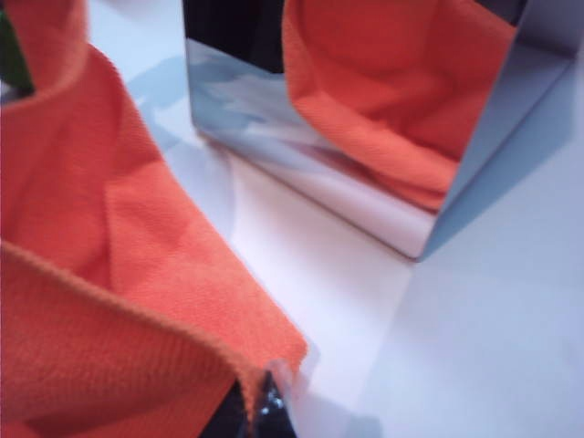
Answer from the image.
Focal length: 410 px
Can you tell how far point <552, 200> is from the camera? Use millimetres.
249
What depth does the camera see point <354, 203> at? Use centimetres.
24.2
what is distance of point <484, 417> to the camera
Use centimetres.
18.9
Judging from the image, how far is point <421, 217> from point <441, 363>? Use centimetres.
7.2
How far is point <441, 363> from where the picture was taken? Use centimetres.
20.4
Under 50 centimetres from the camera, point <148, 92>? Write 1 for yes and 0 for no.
1
